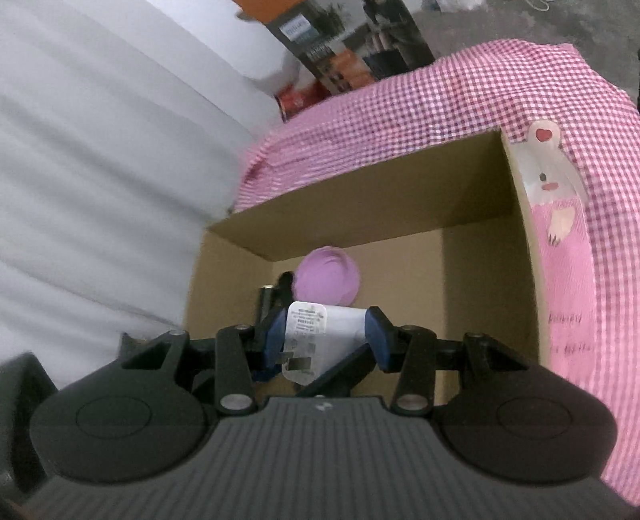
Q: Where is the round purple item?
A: It is inside the open cardboard box.
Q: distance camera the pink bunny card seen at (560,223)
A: The depth is 215 mm.
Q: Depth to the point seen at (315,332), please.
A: About 139 mm from the camera.
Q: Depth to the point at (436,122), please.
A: About 344 mm.
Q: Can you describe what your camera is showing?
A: My gripper is holding a white object with a printed label over an open cardboard box, which has a round purple item inside and a pink-and-white checked cloth beside it.
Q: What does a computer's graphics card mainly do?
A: Renders images for the display
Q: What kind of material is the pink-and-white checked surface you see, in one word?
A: Cloth
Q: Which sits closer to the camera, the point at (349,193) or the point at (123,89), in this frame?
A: The point at (349,193) is closer.
